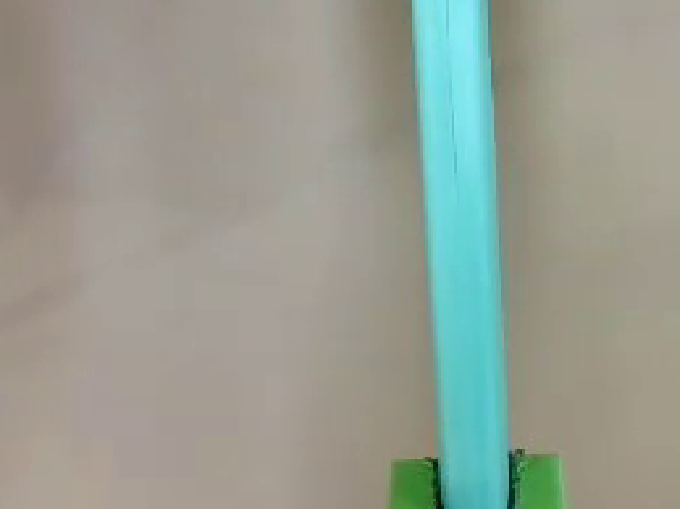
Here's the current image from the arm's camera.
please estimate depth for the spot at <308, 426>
41.9 cm
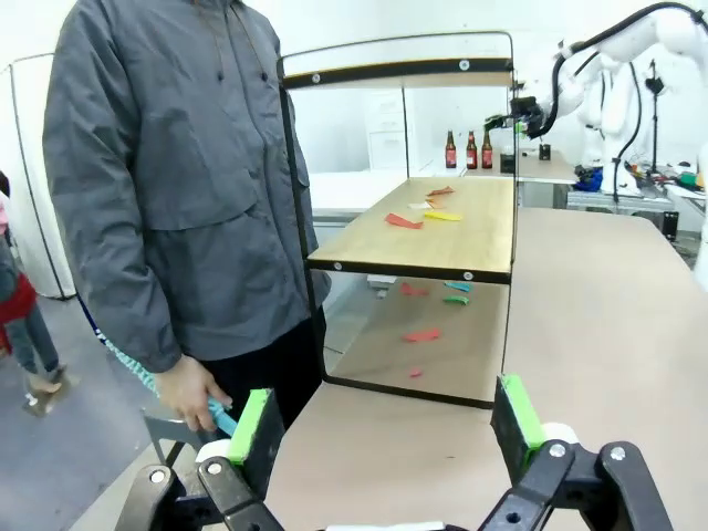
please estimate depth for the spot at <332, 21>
287.9 cm
